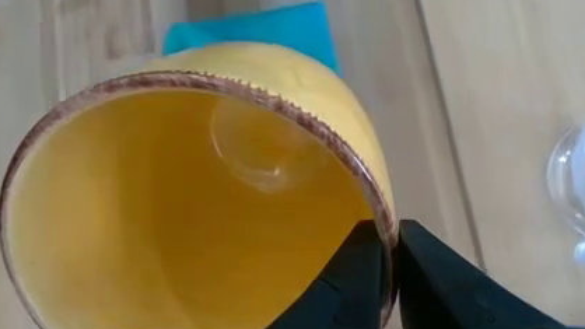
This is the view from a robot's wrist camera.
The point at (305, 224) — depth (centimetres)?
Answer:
Around 14.0 cm.
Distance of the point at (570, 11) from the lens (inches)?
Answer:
Looks like 9.4 in.
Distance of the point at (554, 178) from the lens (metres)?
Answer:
It's 0.222 m away.
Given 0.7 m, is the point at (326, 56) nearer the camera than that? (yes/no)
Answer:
yes
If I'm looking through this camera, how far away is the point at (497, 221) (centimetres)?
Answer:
Looks like 22.3 cm.
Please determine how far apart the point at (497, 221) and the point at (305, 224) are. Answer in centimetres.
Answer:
About 13.1 cm, straight-line.
